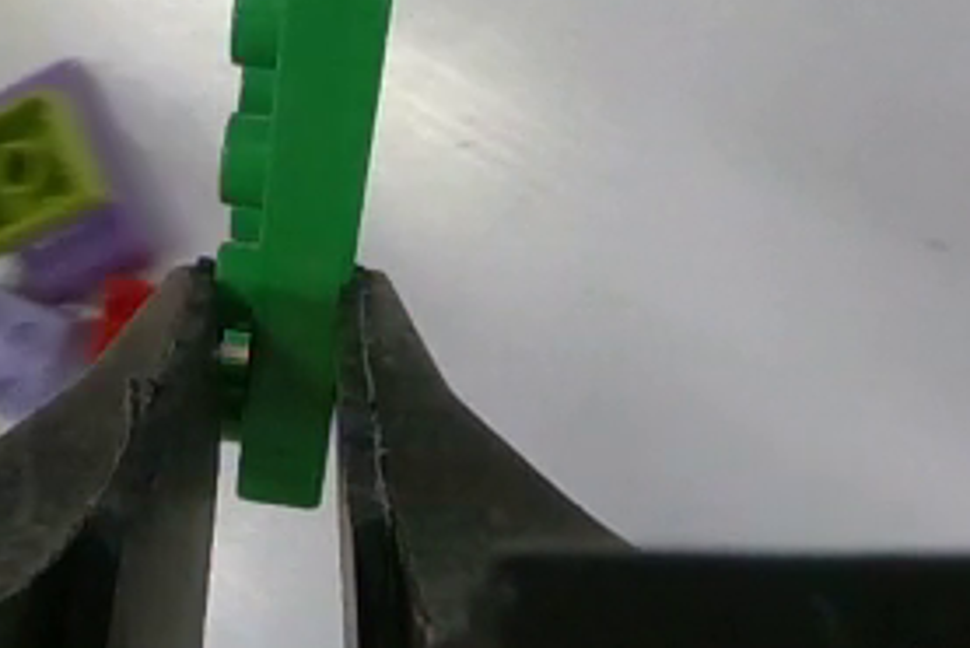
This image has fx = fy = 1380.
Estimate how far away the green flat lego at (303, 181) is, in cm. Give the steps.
Physical size ≈ 1.4 cm
Opposite edges: (220, 171), (363, 189)
Size in the image = √((363 - 220)² + (189 - 171)²) = 144 px
Distance = focal length · physical size / size in the image = 1380 · 1.4 / 144 = 13.4 cm
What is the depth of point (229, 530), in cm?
37.1
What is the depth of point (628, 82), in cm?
36.6
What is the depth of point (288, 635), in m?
0.364
